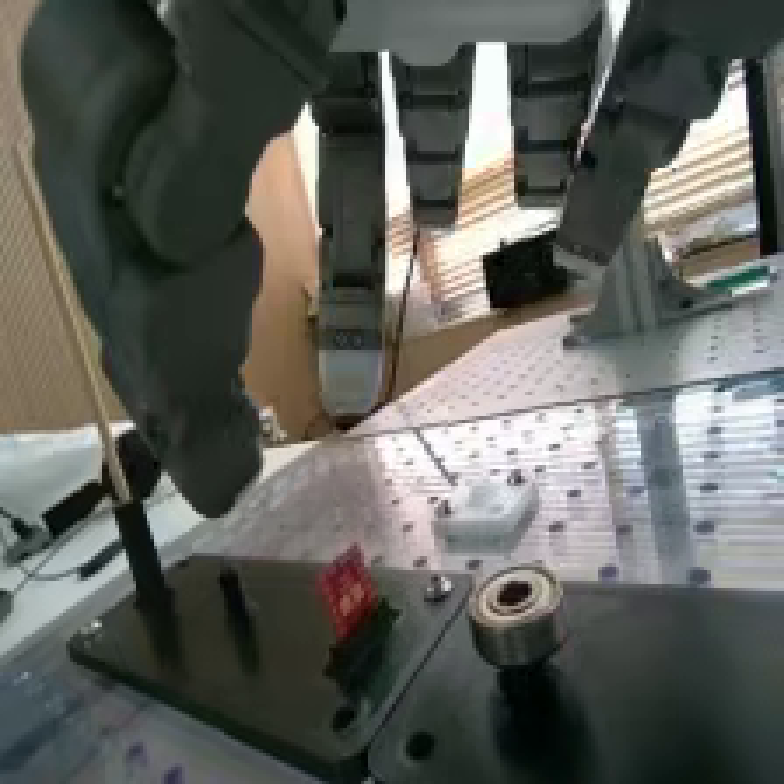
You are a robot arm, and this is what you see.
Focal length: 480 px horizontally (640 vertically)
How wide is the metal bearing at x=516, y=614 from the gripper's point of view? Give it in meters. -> Approximately 0.020 meters.
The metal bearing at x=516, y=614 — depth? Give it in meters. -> Approximately 0.112 meters.
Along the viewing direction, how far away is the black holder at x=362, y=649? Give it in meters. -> Approximately 0.147 meters.
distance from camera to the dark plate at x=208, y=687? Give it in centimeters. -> Approximately 15.9 centimeters.
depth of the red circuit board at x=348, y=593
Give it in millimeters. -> Approximately 152 millimeters.
